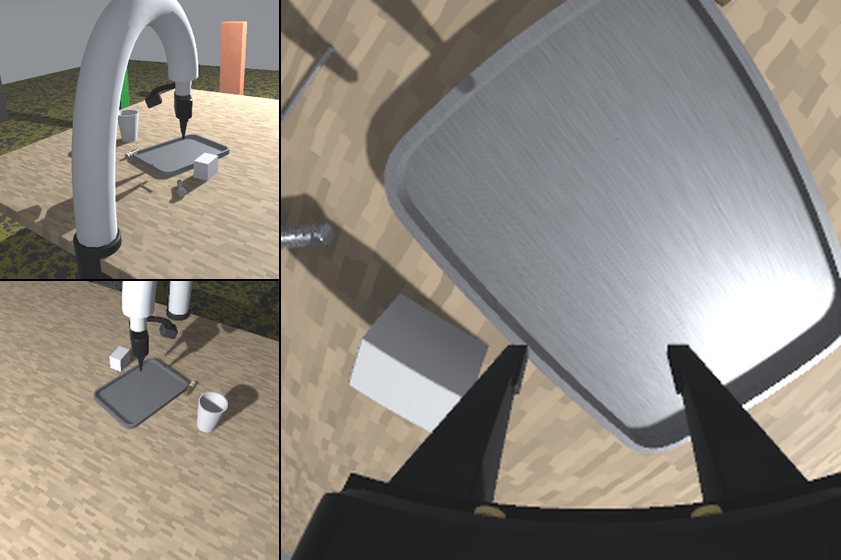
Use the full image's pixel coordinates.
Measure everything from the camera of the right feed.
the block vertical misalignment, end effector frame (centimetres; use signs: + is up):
-4
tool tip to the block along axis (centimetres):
3
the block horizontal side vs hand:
left
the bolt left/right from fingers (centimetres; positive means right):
-18
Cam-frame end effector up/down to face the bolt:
up
